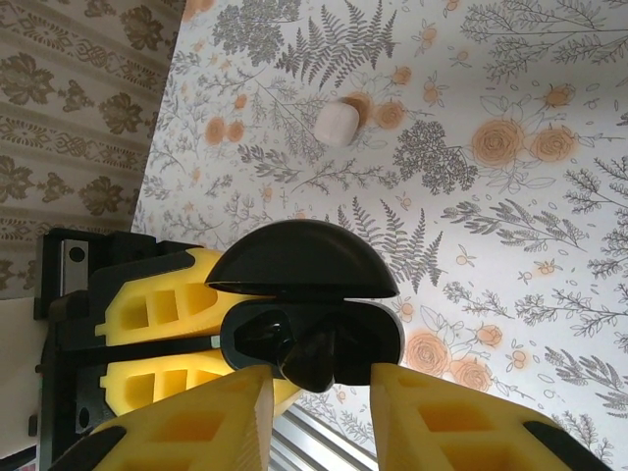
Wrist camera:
Starting from the lid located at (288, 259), which way in the image do you go to reach the small white block located at (339, 118): up or down?
(A) down (B) up
(B) up
To reach where the lid sits, must the small white block located at (339, 118) move closer to the camera or farther from the camera?
(A) closer (B) farther
(A) closer
Is the small white block located at (339, 118) too wide for fingers limited to a 2 centimetres opening?
(A) Yes (B) No
(A) Yes
